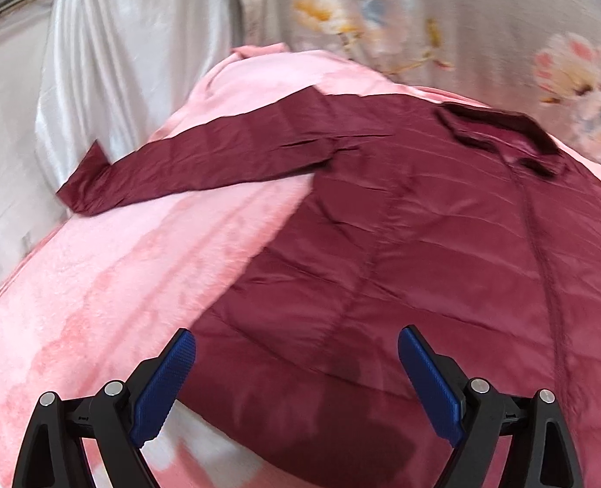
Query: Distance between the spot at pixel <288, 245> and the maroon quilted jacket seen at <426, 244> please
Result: 4.3 inches.
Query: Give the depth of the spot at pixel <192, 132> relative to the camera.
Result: 14.9 inches.
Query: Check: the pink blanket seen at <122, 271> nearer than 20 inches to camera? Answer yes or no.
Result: Yes.
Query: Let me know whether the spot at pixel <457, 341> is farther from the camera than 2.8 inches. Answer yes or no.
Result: Yes.
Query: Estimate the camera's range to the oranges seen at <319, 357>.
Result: Oranges not visible.
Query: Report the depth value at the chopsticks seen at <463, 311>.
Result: Not visible.
